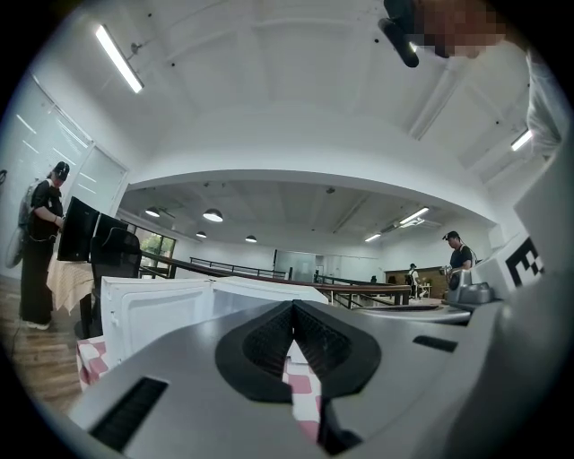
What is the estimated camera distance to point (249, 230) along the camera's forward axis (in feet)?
18.324

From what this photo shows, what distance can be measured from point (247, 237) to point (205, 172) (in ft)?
13.274

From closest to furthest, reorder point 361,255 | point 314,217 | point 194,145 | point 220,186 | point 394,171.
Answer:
point 394,171 < point 194,145 < point 220,186 < point 314,217 < point 361,255

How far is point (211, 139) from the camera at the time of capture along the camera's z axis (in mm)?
1722

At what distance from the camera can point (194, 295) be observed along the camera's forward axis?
367mm

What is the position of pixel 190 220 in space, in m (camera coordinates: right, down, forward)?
(-4.086, -0.501, 4.859)

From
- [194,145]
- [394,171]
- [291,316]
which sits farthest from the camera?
[194,145]

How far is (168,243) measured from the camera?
15.065ft

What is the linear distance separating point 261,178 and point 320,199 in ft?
7.702

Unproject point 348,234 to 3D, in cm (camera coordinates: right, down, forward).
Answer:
(242.2, 9.3, 532.8)

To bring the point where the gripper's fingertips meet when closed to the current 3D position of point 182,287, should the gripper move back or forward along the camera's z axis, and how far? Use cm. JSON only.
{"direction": "forward", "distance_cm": 20.6}

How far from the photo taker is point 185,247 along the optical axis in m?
5.075

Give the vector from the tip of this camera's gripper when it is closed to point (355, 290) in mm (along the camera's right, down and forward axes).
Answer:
(564, 457, 946)

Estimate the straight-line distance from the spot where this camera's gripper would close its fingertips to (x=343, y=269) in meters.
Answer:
5.603

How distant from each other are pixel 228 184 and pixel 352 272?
17.565ft

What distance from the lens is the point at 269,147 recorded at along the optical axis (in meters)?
1.570

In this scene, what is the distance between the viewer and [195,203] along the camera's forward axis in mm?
4175

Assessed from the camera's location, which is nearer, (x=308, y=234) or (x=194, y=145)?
(x=194, y=145)

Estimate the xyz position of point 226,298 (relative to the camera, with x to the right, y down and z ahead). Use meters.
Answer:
(-0.322, 0.342, 0.614)

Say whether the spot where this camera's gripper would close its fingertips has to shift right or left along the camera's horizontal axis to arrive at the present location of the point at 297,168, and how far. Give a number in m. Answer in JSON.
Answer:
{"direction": "right", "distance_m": 0.079}

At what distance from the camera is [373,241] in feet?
16.783

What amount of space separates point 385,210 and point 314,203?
7.055 feet

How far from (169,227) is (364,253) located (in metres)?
7.755

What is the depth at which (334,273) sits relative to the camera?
5.100 m

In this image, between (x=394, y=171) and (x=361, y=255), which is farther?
(x=361, y=255)

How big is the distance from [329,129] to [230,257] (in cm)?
562.9

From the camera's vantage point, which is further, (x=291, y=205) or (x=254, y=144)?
(x=291, y=205)
